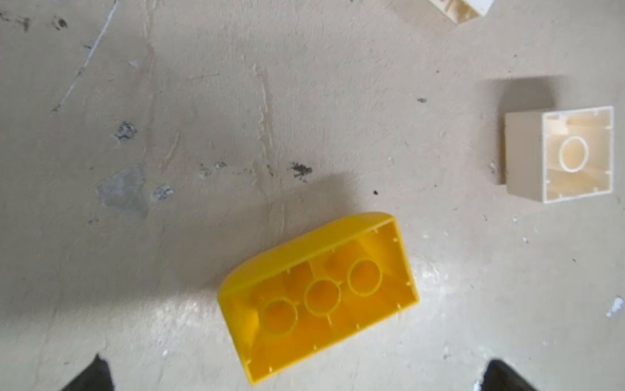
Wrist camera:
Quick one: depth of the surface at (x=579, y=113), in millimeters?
142 millimetres
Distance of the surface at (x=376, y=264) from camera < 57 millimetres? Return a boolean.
false
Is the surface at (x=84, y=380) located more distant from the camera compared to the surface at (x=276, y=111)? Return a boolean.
false
